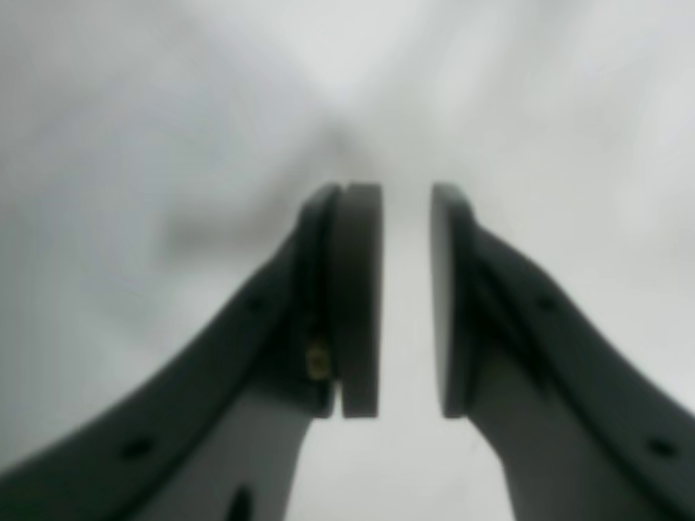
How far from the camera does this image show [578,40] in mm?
159

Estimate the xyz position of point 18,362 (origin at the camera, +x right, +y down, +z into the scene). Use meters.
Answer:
(-0.100, 0.031, 0.181)

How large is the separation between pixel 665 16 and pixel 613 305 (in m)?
0.09

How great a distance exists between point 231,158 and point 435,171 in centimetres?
6.2

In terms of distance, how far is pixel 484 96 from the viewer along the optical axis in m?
0.16

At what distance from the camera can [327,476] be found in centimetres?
17.5

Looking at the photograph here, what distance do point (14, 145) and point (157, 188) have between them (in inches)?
1.74

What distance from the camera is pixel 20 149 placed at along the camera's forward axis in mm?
175

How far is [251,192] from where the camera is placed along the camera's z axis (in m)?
0.17

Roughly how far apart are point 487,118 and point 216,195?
0.09 m

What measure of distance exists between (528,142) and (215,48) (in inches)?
3.86

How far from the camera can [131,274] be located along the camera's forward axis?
176 mm

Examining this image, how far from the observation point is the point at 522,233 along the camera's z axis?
16.4 cm

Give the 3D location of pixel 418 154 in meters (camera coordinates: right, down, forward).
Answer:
(0.022, -0.032, 0.165)

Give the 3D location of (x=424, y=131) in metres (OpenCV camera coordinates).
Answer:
(0.024, -0.039, 0.164)

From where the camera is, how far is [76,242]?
0.578 feet

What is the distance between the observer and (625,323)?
0.16m

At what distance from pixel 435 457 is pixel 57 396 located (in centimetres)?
11.9
